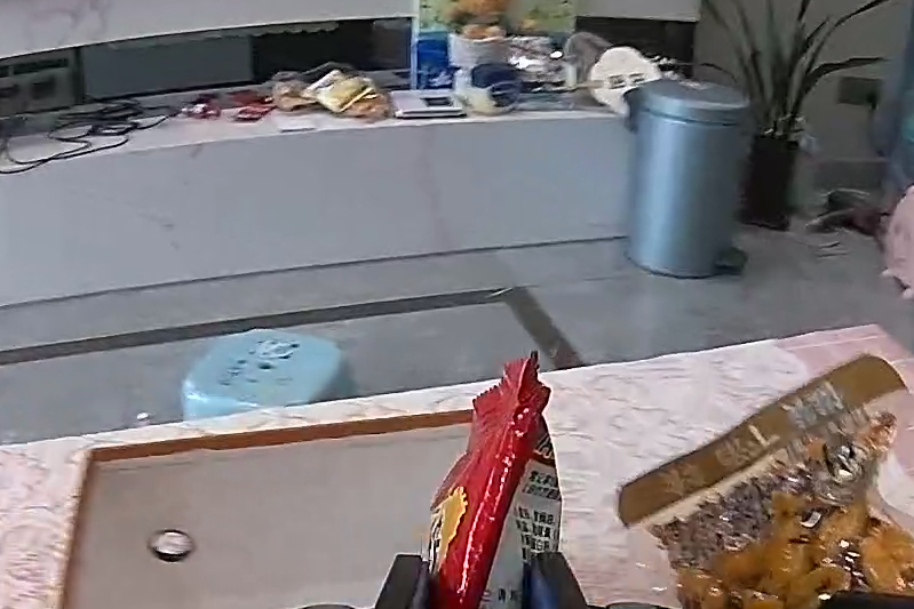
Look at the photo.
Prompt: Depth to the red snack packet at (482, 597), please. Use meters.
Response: About 0.136 meters

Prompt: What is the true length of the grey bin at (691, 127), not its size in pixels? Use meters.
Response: About 0.429 meters

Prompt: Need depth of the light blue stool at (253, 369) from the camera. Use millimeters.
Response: About 1163 millimeters

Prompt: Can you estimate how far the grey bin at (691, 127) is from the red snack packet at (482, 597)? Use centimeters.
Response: About 168.7 centimeters

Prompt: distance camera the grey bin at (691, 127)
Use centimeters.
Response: About 167.4 centimeters

